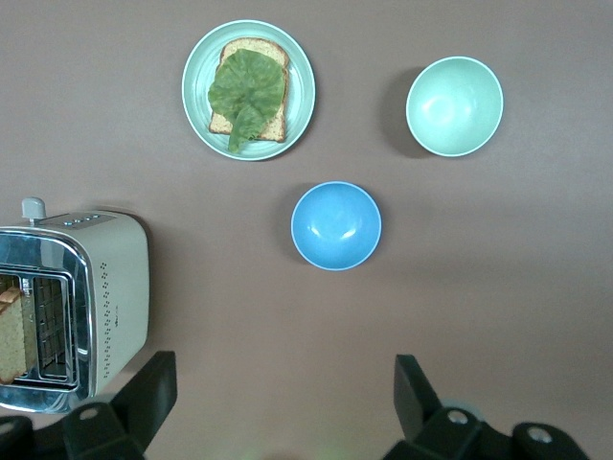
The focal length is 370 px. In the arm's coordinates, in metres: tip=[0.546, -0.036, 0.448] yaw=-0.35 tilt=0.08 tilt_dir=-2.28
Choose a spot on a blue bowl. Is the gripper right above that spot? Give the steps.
Blue bowl: pixel (337, 216)
Going straight down, the gripper lands at: (310, 229)
Gap right in the image ≈ 0.044 m
Gap up in the image ≈ 0.019 m
Image right, in the arm's axes = (cos(yaw), sin(yaw)) = (cos(-0.35), sin(-0.35)) = (0.939, -0.343)
Image up, in the arm's axes = (-sin(yaw), cos(yaw)) = (0.343, 0.939)
Move = gap right · image right + gap up · image up = 0.044 · (0.939, -0.343) + 0.019 · (0.343, 0.939) = (0.048, 0.003) m
Goal = tip + move = (0.546, -0.036) + (0.048, 0.003) = (0.594, -0.033) m
Length of the move = √(0.048² + 0.003²) = 0.048 m
Lined up (within 0.02 m)? 0.048 ≥ 0.02, so no
